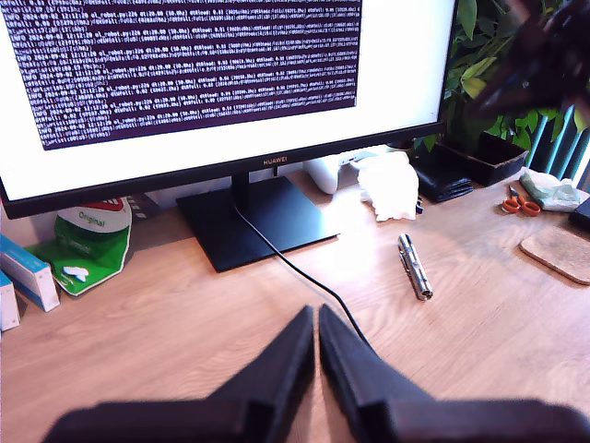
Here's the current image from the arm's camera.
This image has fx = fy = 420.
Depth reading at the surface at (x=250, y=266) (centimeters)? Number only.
52.8
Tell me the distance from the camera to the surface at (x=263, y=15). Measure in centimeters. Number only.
42.7
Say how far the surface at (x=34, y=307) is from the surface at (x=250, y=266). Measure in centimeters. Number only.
23.8
